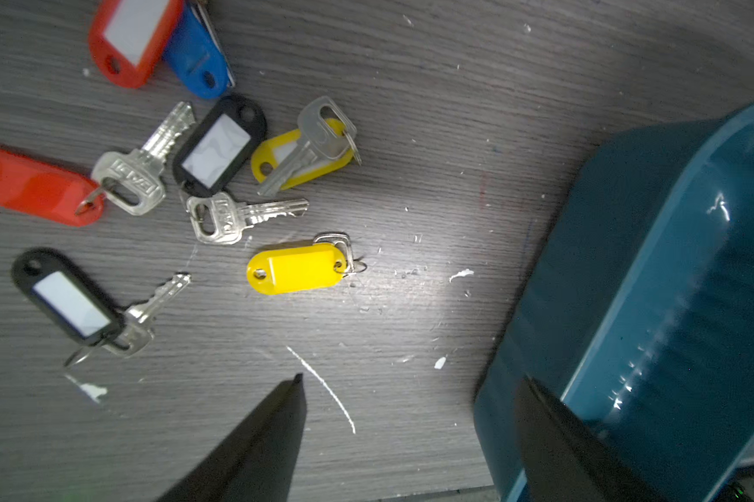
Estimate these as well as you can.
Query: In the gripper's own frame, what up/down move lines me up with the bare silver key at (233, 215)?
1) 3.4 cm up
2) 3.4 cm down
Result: 1
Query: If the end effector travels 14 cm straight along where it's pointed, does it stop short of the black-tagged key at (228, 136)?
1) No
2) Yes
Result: 1
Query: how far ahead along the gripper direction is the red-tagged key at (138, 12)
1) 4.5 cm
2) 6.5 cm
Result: 2
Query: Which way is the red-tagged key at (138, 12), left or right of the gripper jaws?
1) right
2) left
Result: 2
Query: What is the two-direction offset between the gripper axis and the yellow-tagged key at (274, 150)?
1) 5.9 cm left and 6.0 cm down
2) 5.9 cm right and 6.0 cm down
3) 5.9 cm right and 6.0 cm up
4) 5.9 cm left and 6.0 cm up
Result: 4
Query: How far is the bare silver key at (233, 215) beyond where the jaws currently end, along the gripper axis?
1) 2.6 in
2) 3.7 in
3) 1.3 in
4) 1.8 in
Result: 1
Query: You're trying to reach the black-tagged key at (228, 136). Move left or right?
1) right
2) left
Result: 2
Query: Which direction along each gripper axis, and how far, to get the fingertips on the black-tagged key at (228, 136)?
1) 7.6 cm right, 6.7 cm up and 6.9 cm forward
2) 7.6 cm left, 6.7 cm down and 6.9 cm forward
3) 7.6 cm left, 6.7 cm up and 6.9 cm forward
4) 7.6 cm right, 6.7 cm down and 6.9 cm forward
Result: 3
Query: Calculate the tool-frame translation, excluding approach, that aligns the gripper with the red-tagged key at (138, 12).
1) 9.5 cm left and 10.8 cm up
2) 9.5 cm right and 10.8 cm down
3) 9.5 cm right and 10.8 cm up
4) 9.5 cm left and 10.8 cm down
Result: 1
